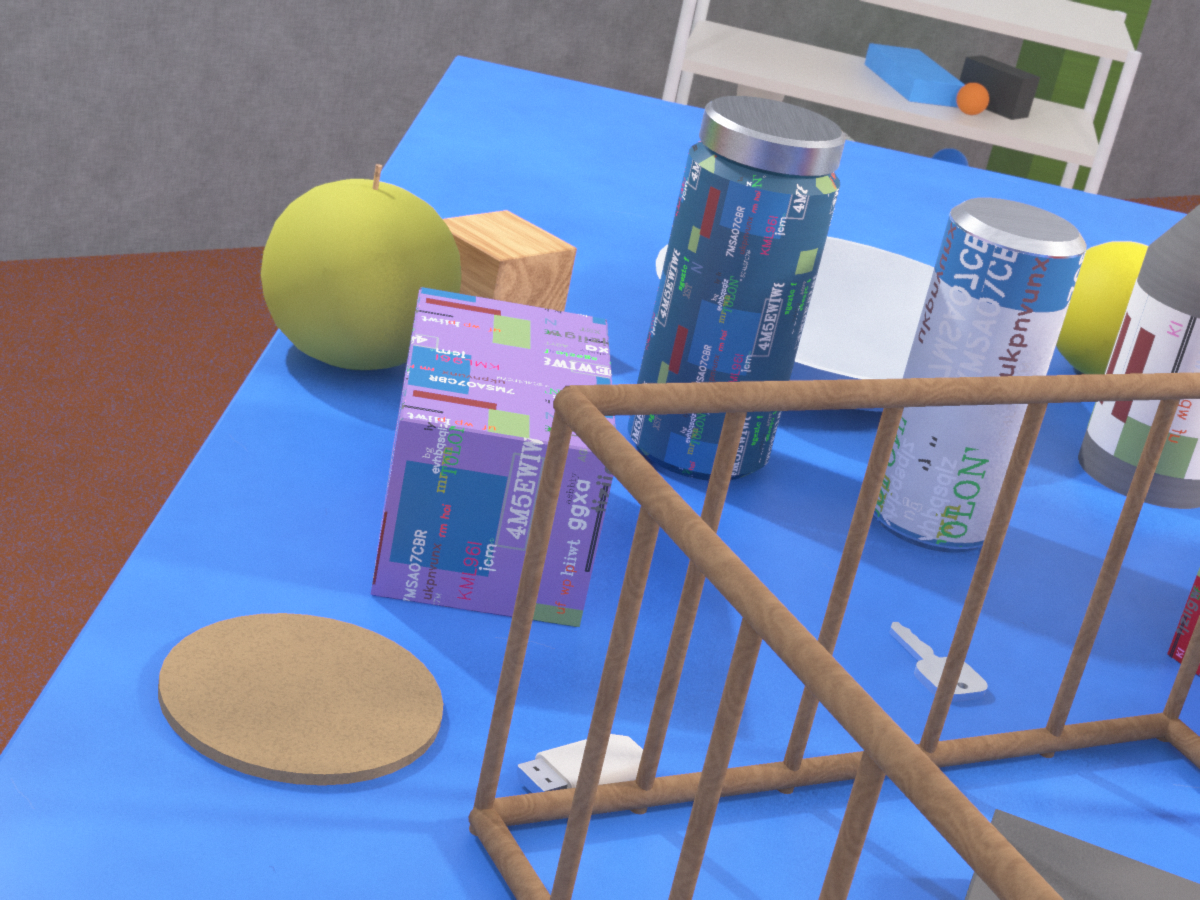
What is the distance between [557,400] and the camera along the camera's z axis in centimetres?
50.7

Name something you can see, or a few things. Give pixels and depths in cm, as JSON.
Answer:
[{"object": "can", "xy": [976, 332], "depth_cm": 74.7}, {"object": "box", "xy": [490, 458], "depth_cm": 65.2}]

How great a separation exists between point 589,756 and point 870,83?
231.7 cm

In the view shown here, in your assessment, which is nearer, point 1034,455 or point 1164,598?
point 1164,598

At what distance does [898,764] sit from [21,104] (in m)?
2.810

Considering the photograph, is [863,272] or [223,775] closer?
[223,775]

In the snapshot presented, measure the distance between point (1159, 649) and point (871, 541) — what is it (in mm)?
117

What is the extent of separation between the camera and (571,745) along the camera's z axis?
1.983 feet

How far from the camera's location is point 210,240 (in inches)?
128.84

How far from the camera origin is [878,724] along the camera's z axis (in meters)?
0.392

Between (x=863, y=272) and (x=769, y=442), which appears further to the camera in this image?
(x=863, y=272)

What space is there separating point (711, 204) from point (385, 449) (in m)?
0.159

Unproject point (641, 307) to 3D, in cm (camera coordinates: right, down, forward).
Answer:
(2.0, -7.0, 96.6)

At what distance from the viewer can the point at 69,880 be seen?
1.695 feet

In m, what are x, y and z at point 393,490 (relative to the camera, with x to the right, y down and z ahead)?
(-0.069, 0.013, 0.656)

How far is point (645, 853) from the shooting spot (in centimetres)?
57.5

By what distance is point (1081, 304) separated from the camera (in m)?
0.966

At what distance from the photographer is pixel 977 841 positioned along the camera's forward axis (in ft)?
1.194
